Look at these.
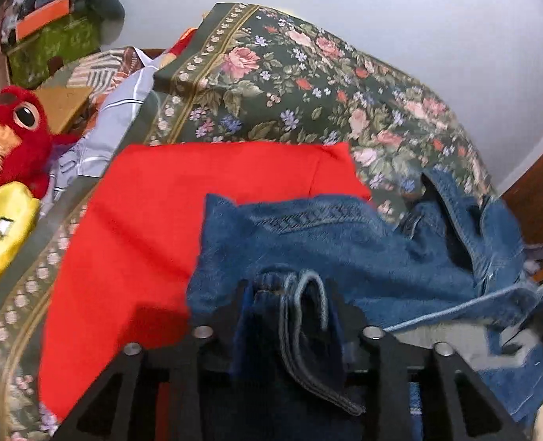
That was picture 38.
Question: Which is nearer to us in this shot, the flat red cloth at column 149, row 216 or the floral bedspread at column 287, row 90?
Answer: the flat red cloth

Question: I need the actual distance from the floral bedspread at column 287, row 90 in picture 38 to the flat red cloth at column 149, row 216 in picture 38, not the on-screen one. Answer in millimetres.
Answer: approx. 200 mm

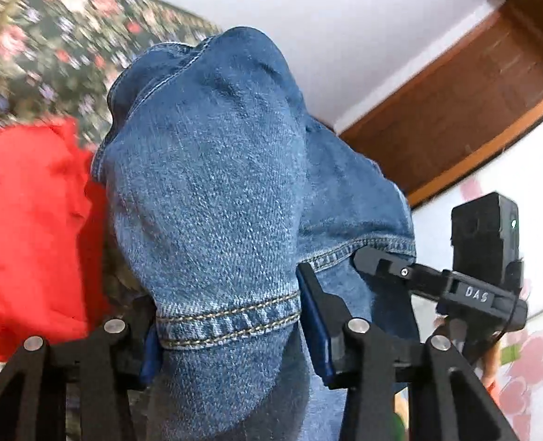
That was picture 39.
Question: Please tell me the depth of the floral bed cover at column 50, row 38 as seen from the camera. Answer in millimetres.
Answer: approx. 234 mm

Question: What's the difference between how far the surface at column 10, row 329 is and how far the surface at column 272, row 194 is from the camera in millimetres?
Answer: approx. 29 mm

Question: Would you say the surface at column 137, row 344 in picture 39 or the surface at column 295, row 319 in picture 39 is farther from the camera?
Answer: the surface at column 295, row 319 in picture 39

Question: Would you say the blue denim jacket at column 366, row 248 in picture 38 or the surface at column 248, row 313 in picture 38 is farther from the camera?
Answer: the blue denim jacket at column 366, row 248 in picture 38

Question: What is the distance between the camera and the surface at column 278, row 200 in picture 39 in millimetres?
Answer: approx. 111 mm

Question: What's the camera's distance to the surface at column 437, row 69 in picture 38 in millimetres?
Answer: approx. 845 mm

